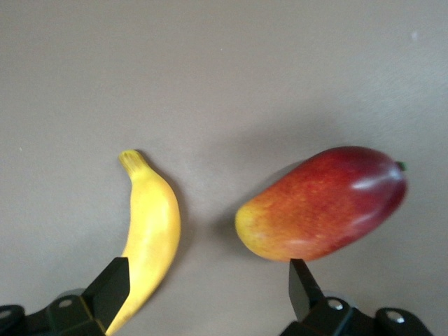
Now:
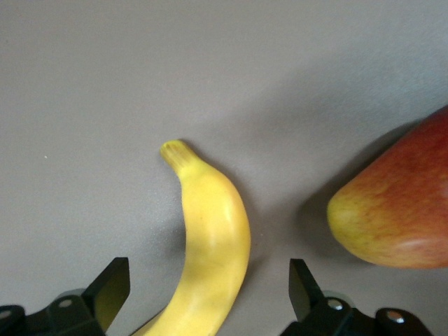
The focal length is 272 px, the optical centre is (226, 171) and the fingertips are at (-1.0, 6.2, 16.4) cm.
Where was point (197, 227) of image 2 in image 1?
[139, 219]
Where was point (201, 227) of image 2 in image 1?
[142, 219]
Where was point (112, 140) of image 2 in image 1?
[81, 143]
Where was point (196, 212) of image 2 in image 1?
[139, 207]
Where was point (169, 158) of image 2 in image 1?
[125, 164]
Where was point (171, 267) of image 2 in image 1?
[116, 250]
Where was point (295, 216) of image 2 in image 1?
[216, 219]
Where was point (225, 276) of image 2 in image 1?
[157, 259]
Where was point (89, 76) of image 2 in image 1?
[68, 88]
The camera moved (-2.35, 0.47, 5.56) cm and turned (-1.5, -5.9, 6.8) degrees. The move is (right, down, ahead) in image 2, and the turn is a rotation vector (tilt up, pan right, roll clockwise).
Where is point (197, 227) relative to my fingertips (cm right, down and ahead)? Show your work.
Same point in image 1: (139, 219)
Lens distortion: small
With the camera's turn undone = (139, 219) rotated by (1.5, 5.9, -6.8) degrees = (175, 219)
Parallax in x = 175 - 197 = -22 px
Pixels from centre = 175 - 226 = -51 px
Depth = (focal length * move right - pixels from centre * move ahead) / parallax = (272 * (-2.35) - (-51) * 5.56) / (-22) = (-639.2 - (-283.56)) / (-22) = -355.64 / (-22) = 16.2 cm
Right of the camera = (x - centre x) * depth / focal length = (197 - 226) * 16.2 / 272 = -1.7 cm
Down from the camera = (y - centre y) * depth / focal length = (227 - 171) * 16.2 / 272 = 3.3 cm
From the fingertips = (right, down, depth) - fingertips = (-1.7, 3.3, 16.2) - (-1.0, 6.2, 16.4) = (-0.7, -2.9, -0.2) cm
Between the fingers? no
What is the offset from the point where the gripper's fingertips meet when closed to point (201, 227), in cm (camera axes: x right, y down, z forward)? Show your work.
Same point in image 1: (142, 219)
Lens distortion: small
With the camera's turn undone = (142, 219) rotated by (1.5, 5.9, -6.8) degrees = (178, 218)
Parallax in x = 178 - 201 = -23 px
Pixels from centre = 178 - 226 = -48 px
Depth = (focal length * move right - pixels from centre * move ahead) / parallax = (272 * (-2.35) - (-48) * 5.56) / (-23) = (-639.2 - (-266.88)) / (-23) = -372.32 / (-23) = 16.2 cm
Right of the camera = (x - centre x) * depth / focal length = (201 - 226) * 16.2 / 272 = -1.5 cm
Down from the camera = (y - centre y) * depth / focal length = (227 - 171) * 16.2 / 272 = 3.3 cm
From the fingertips = (right, down, depth) - fingertips = (-1.5, 3.3, 16.2) - (-1.0, 6.2, 16.4) = (-0.5, -2.9, -0.2) cm
Between the fingers? no
